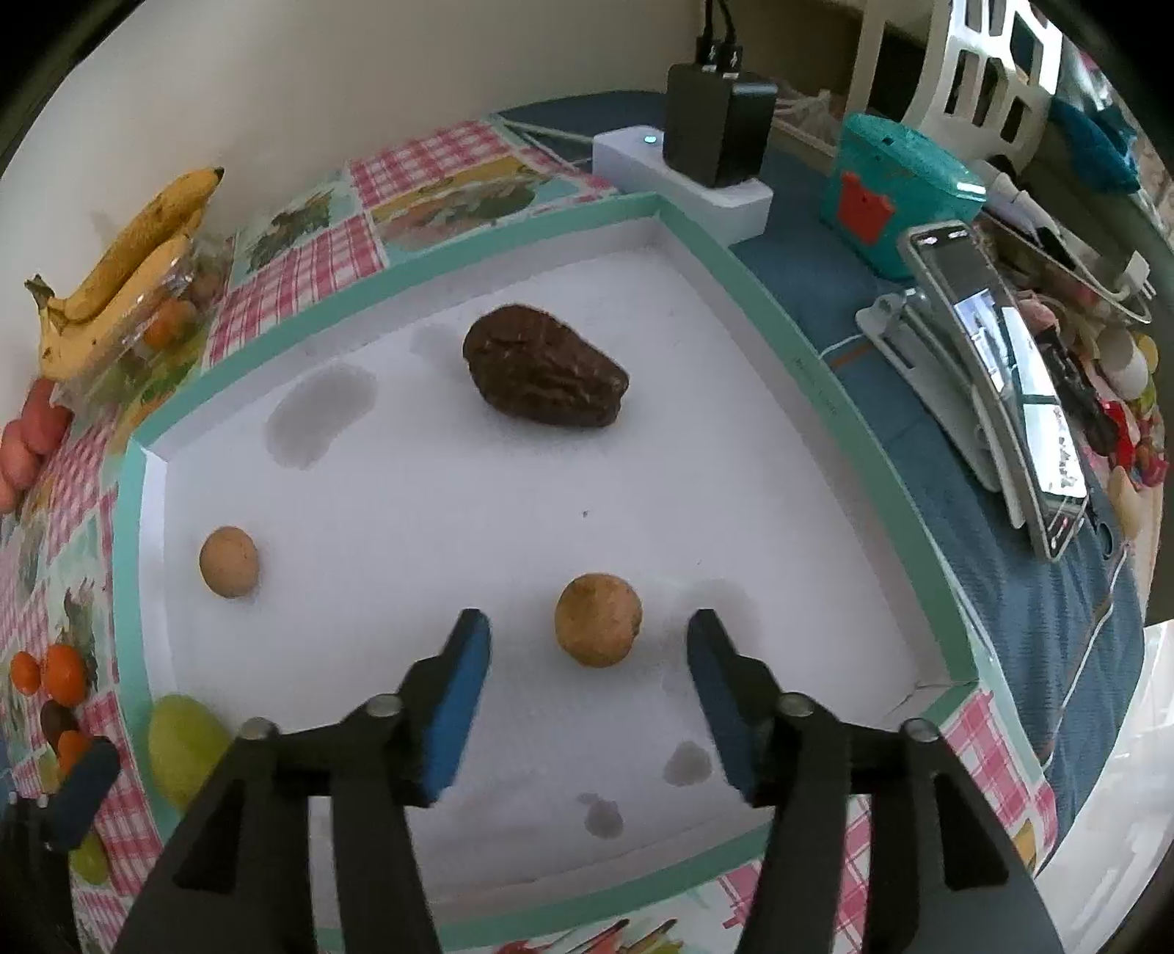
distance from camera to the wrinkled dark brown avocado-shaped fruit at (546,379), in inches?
Approximately 5.3 in.
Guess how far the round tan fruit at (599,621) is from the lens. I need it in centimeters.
Around 11.0 cm.
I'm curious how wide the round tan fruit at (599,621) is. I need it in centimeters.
About 2.2 cm across.
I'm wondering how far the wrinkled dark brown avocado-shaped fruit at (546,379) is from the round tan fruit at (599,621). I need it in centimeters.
About 7.4 cm apart.
